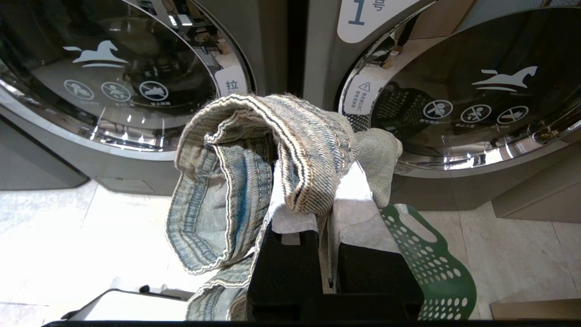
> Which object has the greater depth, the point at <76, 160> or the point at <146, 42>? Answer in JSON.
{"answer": "point at <76, 160>"}
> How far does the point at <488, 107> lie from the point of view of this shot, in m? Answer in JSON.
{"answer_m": 0.561}
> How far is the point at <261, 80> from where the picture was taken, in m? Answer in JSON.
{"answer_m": 0.563}
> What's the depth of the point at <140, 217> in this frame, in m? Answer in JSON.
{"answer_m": 1.036}
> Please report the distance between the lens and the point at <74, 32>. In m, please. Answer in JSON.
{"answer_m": 0.475}
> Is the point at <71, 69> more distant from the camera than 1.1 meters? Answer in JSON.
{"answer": false}
